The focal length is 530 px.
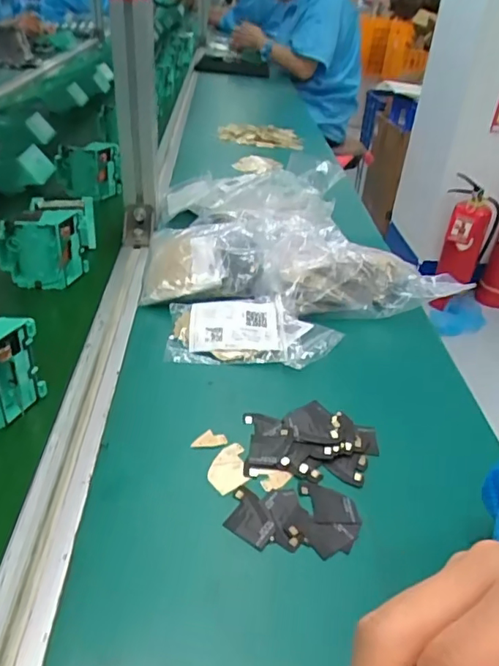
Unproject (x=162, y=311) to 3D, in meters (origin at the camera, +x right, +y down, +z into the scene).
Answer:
(-0.083, -0.021, 0.507)

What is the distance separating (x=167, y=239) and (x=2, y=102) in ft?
2.575

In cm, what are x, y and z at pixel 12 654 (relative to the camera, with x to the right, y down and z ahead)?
(-11.7, 15.8, 26.1)

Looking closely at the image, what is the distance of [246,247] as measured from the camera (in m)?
0.566

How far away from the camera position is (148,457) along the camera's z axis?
36.7 cm

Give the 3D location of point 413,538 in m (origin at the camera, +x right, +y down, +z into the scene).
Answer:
(0.101, 0.127, 0.326)

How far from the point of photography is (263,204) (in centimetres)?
69.6

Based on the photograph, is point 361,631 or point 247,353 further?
point 247,353

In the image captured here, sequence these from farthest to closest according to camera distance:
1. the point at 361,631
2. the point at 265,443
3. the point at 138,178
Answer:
the point at 138,178, the point at 265,443, the point at 361,631

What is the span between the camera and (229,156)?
107.5cm

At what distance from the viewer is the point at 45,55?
1.727 meters

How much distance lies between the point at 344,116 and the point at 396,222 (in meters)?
0.454

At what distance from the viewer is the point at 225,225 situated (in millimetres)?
600

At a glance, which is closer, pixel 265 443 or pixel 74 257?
pixel 265 443

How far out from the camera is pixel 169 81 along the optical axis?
1389 millimetres

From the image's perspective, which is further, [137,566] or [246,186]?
[246,186]

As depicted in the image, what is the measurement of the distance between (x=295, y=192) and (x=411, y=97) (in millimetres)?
1905

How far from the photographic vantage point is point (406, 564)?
0.313 meters

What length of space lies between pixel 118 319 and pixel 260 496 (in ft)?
0.798

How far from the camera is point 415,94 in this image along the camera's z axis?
93.83 inches

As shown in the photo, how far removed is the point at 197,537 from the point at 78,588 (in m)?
0.070

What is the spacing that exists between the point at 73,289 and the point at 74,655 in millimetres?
386

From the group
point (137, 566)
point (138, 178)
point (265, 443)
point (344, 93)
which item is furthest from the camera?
point (344, 93)
